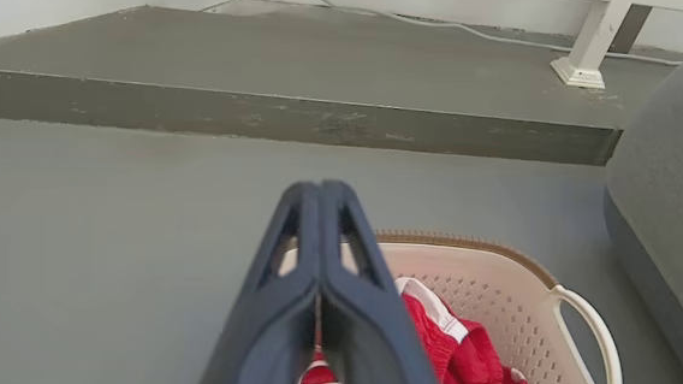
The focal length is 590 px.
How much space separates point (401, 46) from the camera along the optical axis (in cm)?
99.4

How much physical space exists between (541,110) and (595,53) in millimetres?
171

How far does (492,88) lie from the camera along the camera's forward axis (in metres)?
0.938

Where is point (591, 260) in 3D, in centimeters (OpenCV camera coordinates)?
(32.2, 8.8, 78.8)

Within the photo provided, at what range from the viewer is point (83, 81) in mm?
748

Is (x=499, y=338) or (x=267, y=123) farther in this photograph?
(x=267, y=123)

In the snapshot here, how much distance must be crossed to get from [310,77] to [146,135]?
25.2 cm

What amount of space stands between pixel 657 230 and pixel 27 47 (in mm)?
821

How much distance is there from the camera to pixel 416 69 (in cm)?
94.2

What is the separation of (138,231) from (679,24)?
1088 mm

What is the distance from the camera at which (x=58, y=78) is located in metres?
0.740

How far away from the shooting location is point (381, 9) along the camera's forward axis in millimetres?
1089

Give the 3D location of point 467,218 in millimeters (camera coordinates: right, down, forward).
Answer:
(166, 34, 803)

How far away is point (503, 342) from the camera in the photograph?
577 mm

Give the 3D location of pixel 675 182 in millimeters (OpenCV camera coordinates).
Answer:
(344, -11, 627)

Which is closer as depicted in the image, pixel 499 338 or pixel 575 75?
pixel 499 338

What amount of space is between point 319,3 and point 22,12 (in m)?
0.506

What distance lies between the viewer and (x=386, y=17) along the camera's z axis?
3.535 feet

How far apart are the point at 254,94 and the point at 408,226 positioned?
275 millimetres

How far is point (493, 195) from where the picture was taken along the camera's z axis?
2.790 feet
